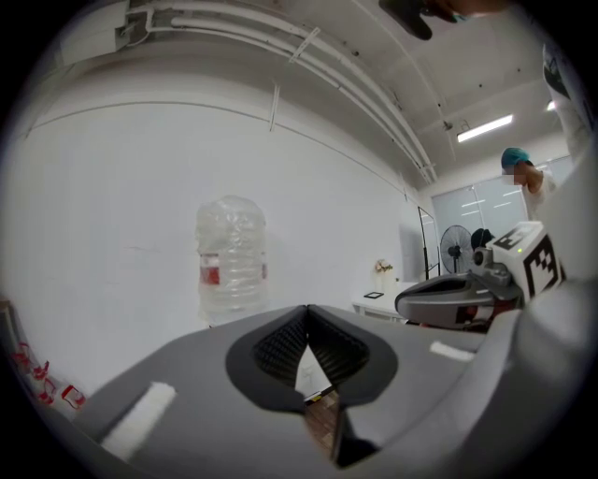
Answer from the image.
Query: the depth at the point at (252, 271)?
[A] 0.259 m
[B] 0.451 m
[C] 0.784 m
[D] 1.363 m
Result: [B]
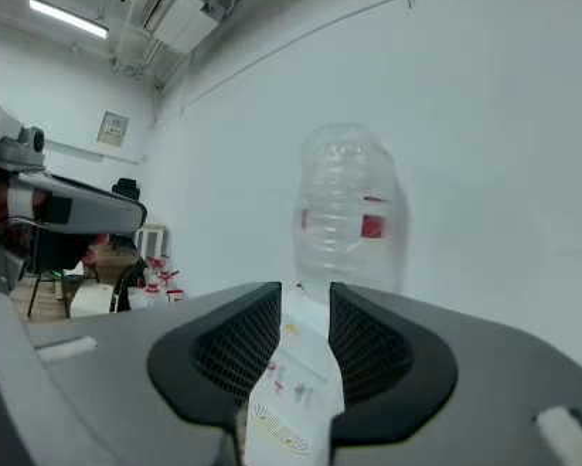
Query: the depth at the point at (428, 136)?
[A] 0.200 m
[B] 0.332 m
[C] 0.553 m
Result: [C]
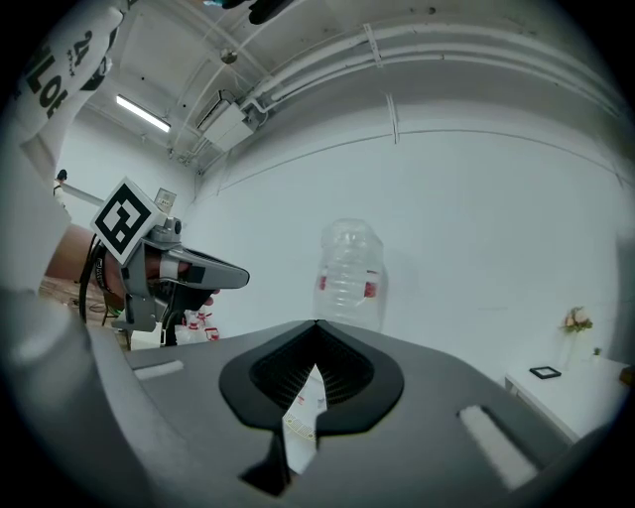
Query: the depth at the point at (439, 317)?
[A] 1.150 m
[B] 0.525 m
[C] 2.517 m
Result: [B]
